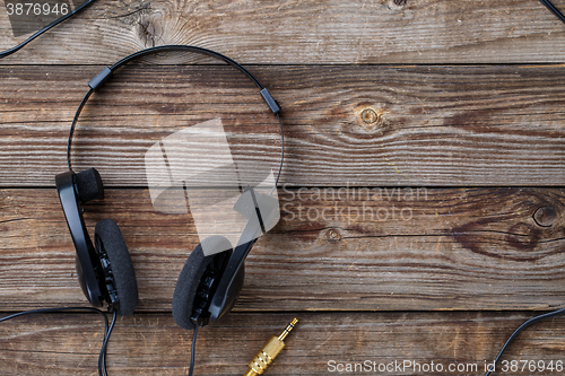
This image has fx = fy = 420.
Measured point to point, the headphone ear cup at (119, 264) and the headphones at (112, 253) are 0.8 cm apart.
Measured point to point, the point at (28, 264) and the point at (52, 53) are 14.0 cm apart.
Measured point to point, the point at (542, 78) and the point at (407, 127) are 9.6 cm apart.
As far as I can tell, the headphones at (112, 253) are 23.7 cm from the camera.
